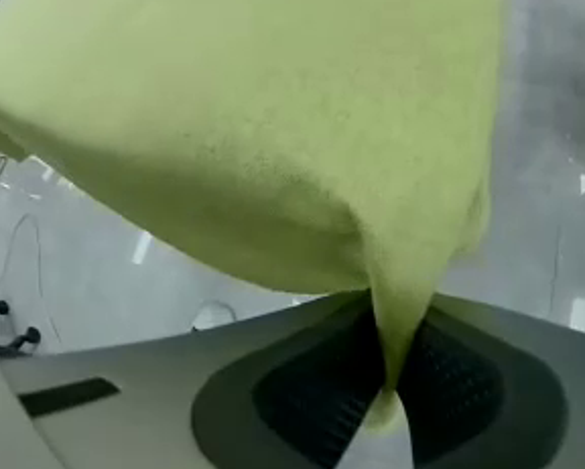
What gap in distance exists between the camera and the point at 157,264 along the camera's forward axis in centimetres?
159.7

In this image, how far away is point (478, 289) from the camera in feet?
3.406

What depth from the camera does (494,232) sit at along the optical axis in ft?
3.419

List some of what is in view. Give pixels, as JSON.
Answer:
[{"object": "cloth", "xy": [279, 41]}]

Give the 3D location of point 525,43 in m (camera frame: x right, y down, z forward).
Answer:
(1.170, -0.935, 1.083)

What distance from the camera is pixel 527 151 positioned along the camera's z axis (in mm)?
1028

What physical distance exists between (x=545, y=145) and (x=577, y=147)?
15.9 centimetres

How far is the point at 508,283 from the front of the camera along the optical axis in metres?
0.996

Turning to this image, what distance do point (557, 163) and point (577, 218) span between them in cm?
25.1

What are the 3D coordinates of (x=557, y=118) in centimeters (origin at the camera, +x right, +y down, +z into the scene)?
(116.3, -45.5, 98.5)

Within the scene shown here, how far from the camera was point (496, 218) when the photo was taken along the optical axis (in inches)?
41.19

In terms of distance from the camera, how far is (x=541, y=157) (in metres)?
1.000

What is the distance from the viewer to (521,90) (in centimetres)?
106.7
